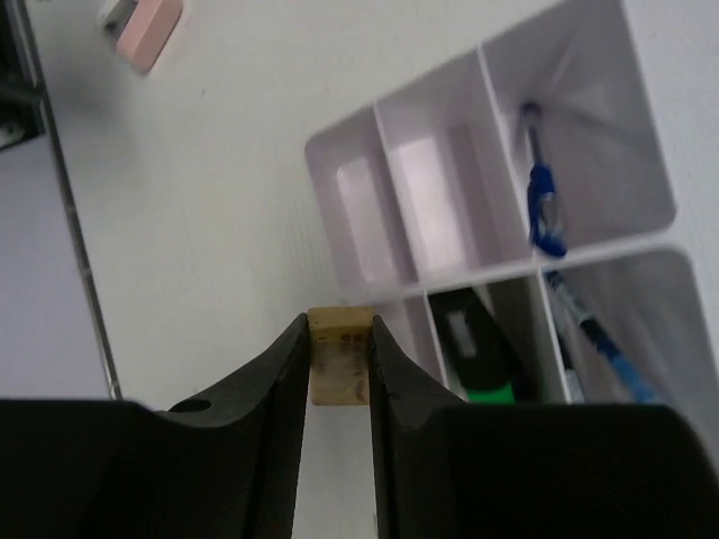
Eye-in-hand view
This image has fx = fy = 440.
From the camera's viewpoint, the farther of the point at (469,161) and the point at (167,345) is the point at (167,345).
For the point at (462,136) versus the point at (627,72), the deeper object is the point at (462,136).
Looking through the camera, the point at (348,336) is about 13.9 cm away.
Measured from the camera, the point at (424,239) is 29.9 cm away.
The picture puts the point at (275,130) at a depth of 32.1 cm.
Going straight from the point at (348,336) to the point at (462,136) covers 20.1 cm.
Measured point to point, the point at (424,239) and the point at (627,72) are 15.9 cm apart.
